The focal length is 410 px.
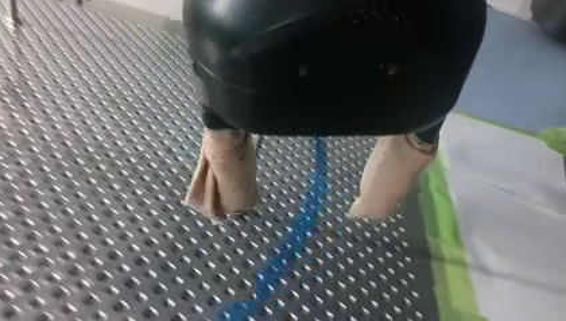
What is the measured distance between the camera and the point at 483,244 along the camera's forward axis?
45.5 cm

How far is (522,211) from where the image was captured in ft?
1.75

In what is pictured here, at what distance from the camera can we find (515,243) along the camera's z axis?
47.3 cm

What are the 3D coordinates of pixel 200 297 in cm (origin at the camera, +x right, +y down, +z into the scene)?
(-6.2, 10.2, 30.4)

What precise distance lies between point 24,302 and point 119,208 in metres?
0.10

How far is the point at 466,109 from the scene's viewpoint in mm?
752

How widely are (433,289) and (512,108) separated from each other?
56.5 cm

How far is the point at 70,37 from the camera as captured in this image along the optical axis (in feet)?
1.81

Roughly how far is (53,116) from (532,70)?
97.0cm

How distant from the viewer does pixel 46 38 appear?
53.2cm

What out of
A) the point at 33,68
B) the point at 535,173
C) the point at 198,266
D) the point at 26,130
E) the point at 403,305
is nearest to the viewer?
the point at 198,266

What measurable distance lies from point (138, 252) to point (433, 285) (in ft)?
0.87

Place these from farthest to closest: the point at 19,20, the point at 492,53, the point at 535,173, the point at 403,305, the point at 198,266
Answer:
the point at 492,53, the point at 535,173, the point at 19,20, the point at 403,305, the point at 198,266

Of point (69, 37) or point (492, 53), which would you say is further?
point (492, 53)

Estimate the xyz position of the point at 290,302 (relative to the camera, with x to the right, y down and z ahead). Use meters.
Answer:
(0.006, 0.113, 0.322)

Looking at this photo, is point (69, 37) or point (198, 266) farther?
point (69, 37)

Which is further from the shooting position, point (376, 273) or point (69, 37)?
point (69, 37)

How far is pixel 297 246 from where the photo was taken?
37.0 centimetres

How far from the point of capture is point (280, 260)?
0.35 m

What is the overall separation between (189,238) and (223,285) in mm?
53

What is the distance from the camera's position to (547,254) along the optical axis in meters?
0.47

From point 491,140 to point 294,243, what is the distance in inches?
18.44

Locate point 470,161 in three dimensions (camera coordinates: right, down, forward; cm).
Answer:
(27.7, 0.1, 60.2)
